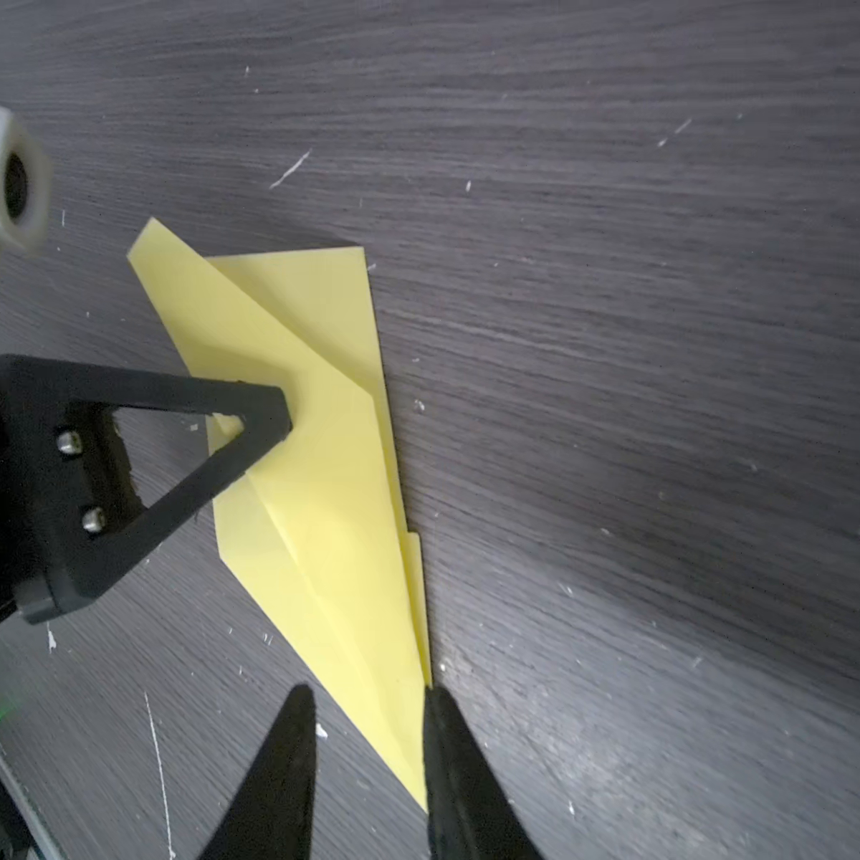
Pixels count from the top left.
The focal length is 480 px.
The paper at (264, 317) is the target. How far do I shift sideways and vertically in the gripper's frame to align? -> left 1.6 in, up 1.5 in
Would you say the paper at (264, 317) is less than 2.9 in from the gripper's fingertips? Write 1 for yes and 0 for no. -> 0
